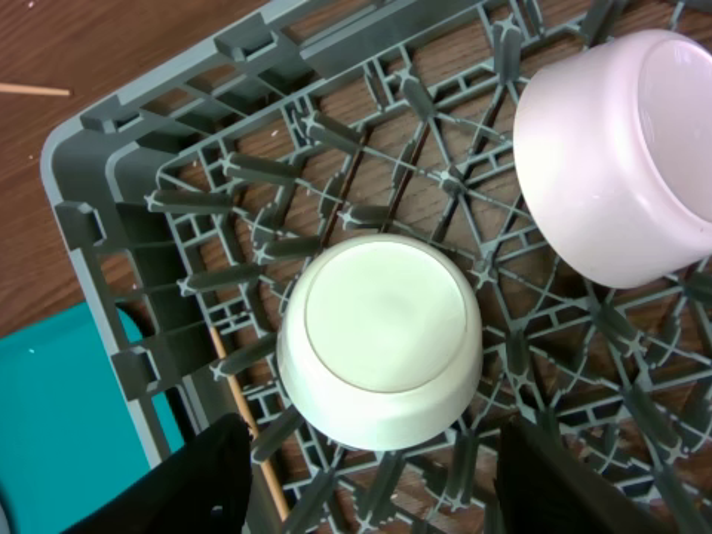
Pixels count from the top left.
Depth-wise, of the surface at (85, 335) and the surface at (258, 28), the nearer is the surface at (258, 28).
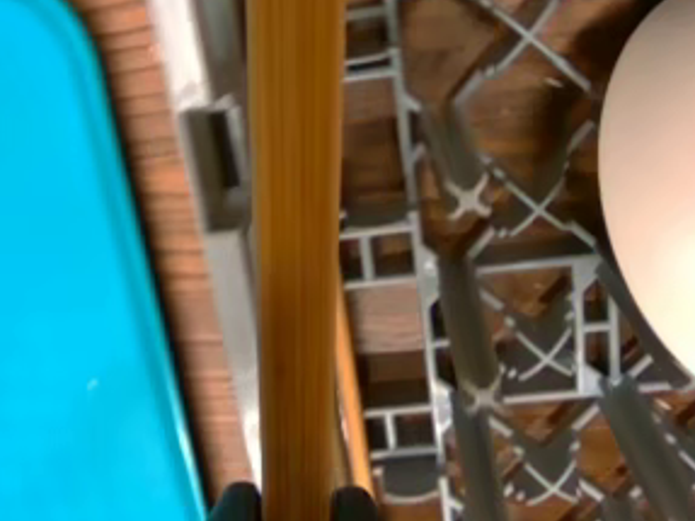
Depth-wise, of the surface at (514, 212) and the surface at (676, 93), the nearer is the surface at (676, 93).
